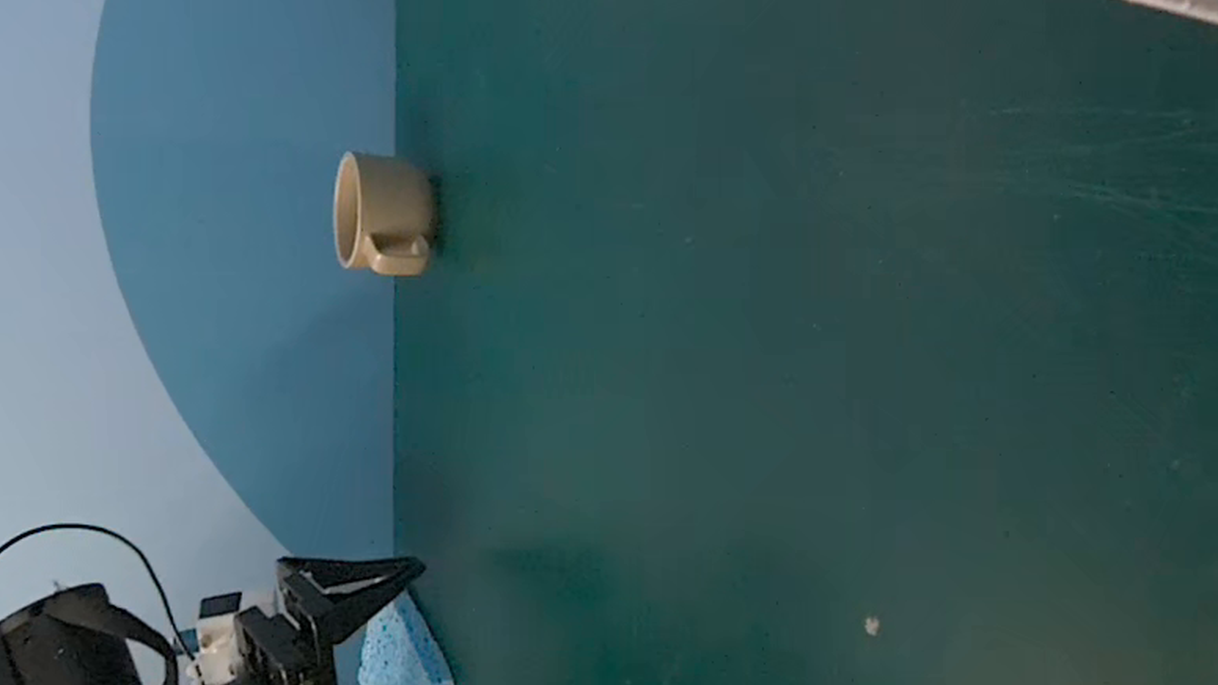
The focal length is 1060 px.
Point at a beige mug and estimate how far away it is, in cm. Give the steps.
Pixel: (381, 190)
Opposite edges: (385, 156), (385, 274)
Span in the image = 274 - 156 = 118 px
Actual span ≈ 6.8 cm
Distance from the camera = focal length * actual span / span in the image = 1060 * 6.8 / 118 = 61.1 cm
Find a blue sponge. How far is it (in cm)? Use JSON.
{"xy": [403, 676], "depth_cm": 66.5}
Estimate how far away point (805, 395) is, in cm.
33.1
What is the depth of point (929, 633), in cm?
28.1
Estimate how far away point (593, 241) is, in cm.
46.7
